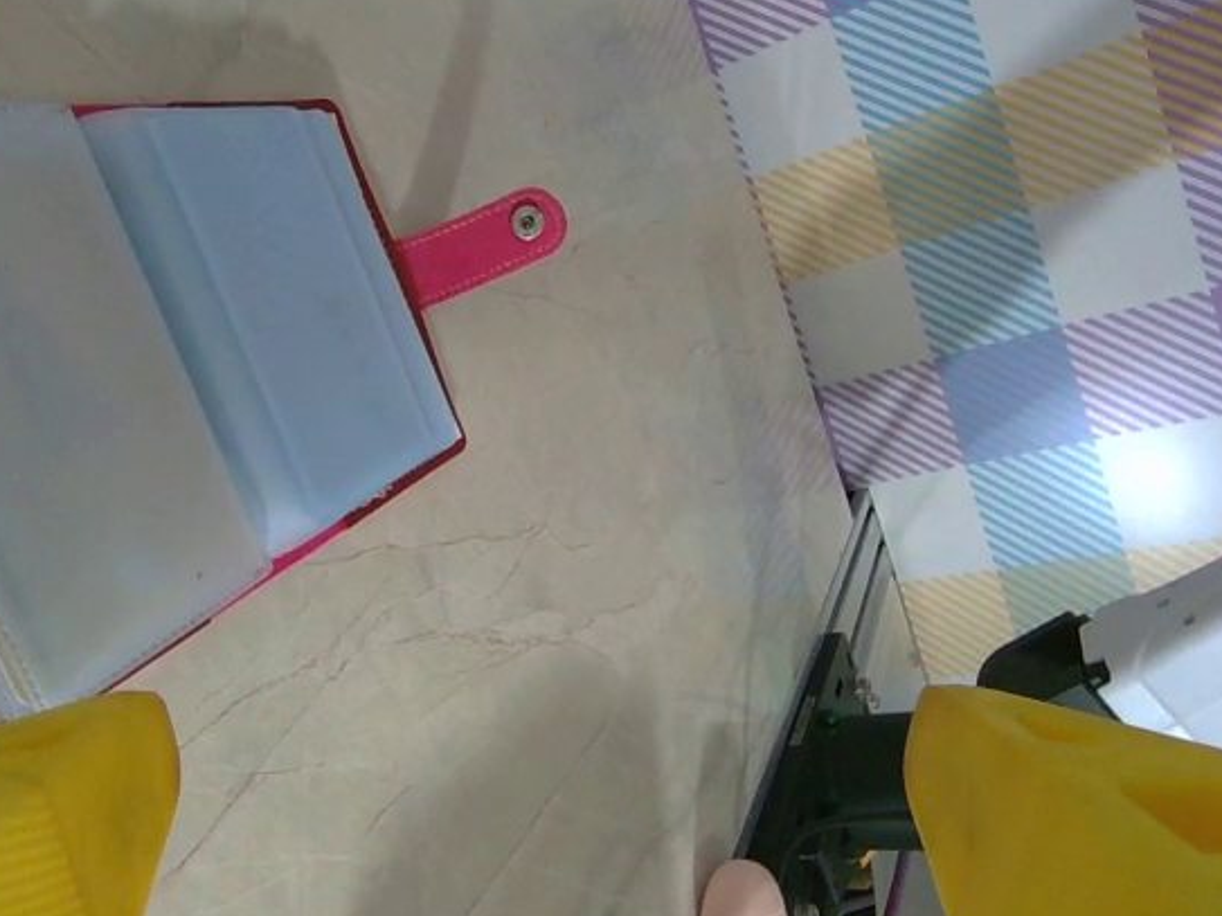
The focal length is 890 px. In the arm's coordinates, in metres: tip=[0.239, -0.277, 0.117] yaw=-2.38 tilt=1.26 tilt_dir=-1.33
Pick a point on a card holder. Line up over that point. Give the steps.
Card holder: at (120, 379)
Spot straight below the gripper: (16, 795)
Error right in the picture ≈ -0.009 m (measured parallel to the ground, though from here the point appears right of the landing spot)
Error up in the picture ≈ 0.069 m
Picture right, in the arm's axes = (cos(yaw), sin(yaw)) = (cos(-2.38), sin(-2.38)) = (-0.724, -0.690)
Picture up, in the arm's axes = (-sin(yaw), cos(yaw)) = (0.690, -0.724)
Move = error right · picture right + error up · picture up = -0.009 · (-0.724, -0.690) + 0.069 · (0.690, -0.724) = (0.054, -0.044) m
New position = tip + move = (0.239, -0.277) + (0.054, -0.044) = (0.293, -0.321) m
Distance to move = √(0.054² + (-0.044)²) = 0.070 m
Lined up already (within 0.02 m)? 0.070 ≥ 0.02, so no
